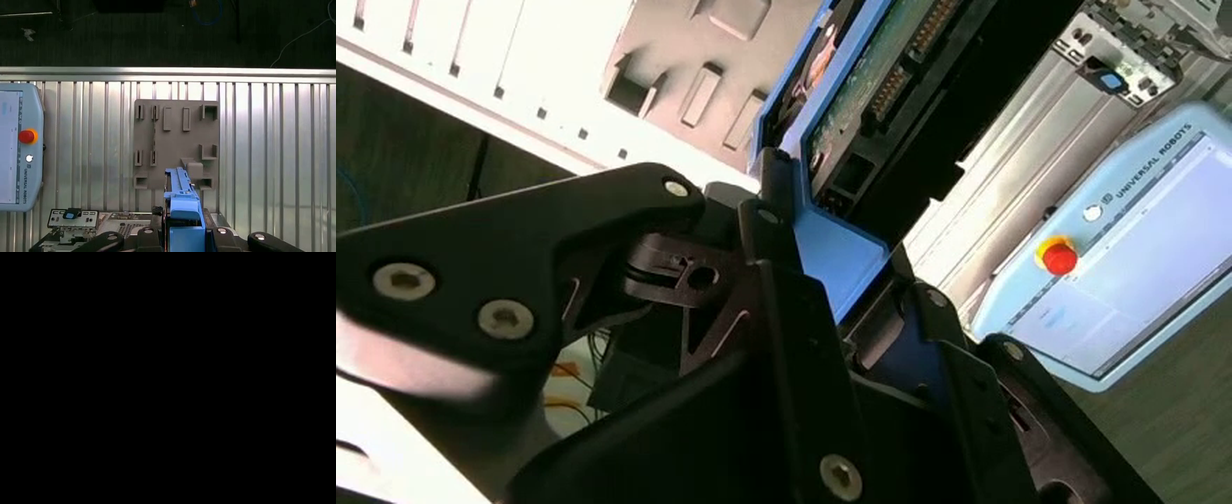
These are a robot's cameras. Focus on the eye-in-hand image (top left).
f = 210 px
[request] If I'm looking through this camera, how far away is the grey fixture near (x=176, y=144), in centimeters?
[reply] Close to 50.3 centimeters.
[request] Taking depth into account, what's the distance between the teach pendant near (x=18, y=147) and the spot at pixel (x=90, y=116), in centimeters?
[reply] Close to 17.3 centimeters.
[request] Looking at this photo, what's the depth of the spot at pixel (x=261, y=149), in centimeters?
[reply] I'd estimate 51.7 centimeters.
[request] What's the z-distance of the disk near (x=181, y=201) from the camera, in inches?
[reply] Approximately 4.9 inches.
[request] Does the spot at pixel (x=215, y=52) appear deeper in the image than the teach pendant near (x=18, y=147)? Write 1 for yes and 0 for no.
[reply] 1
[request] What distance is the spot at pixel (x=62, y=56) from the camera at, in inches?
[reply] Close to 52.8 inches.
